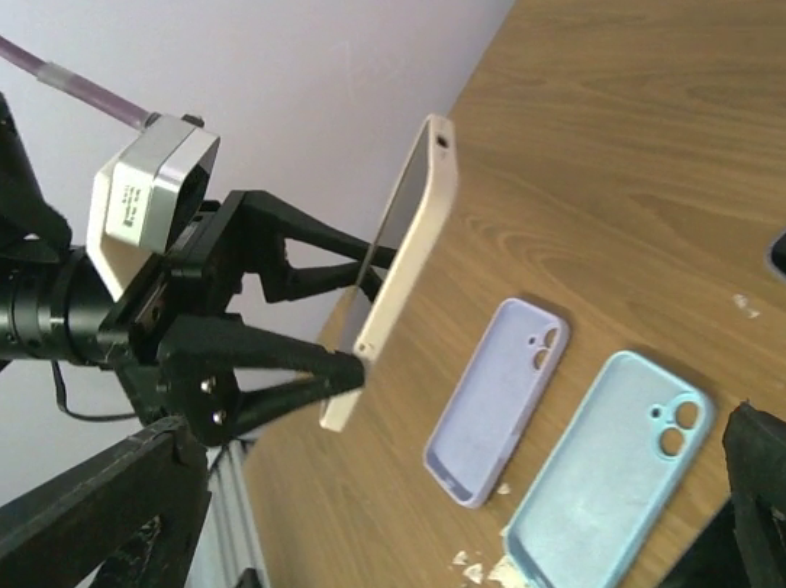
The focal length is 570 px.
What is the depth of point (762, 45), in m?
0.392
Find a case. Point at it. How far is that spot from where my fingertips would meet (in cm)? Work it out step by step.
Where the fingertips would meet: at (466, 446), depth ≈ 9.6 cm
Case: at (492, 404), depth ≈ 43.0 cm
Forward = object depth - fingertip depth = 43.0 - 9.6 = 33.4 cm
Right of the fingertips ≈ 2.1 cm
Down from the fingertips ≈ 8.3 cm
Straight-line distance = √(forward² + right² + down²) = √(33.4² + 2.1² + 8.3²) = 34.5 cm
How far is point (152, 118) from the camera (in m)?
0.221
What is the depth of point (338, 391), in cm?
24.1
